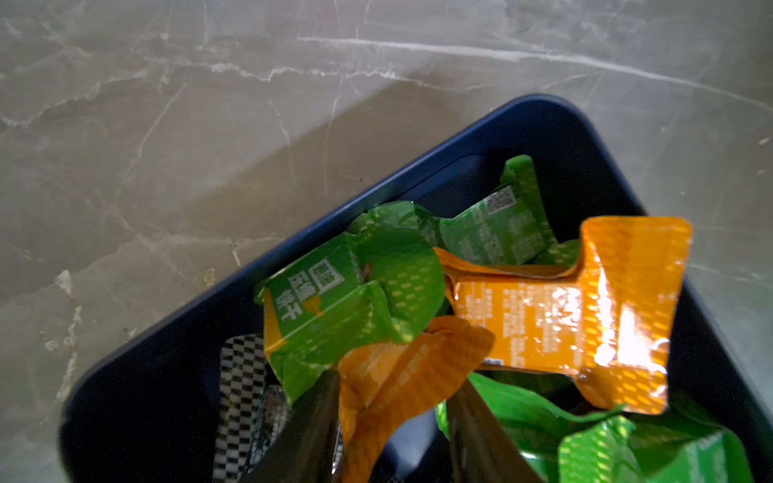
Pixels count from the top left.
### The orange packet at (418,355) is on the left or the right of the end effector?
right

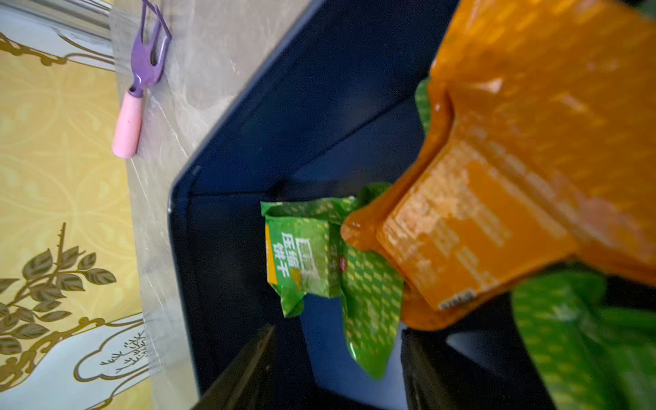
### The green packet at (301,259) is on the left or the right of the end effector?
left

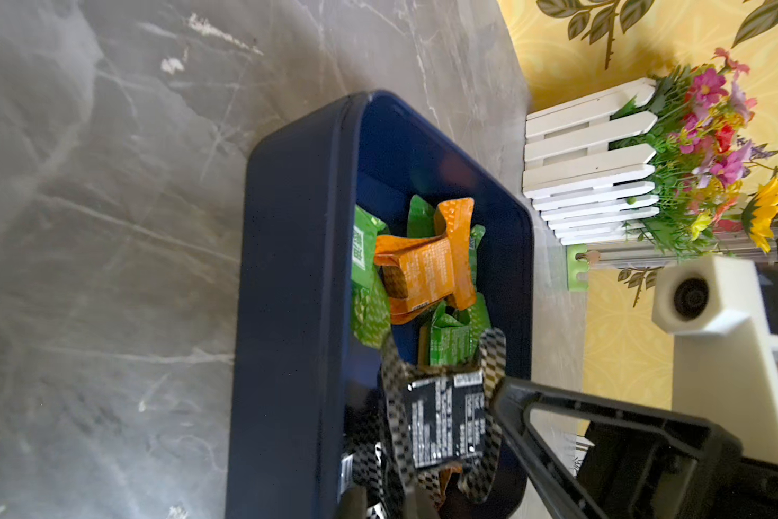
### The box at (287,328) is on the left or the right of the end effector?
left

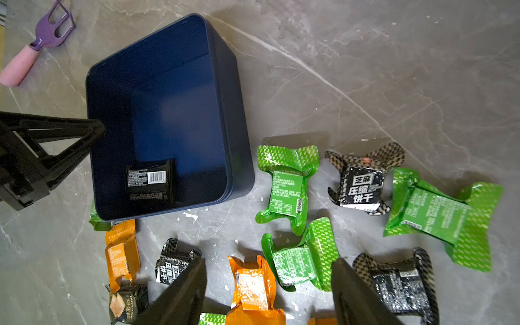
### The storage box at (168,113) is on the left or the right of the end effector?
left

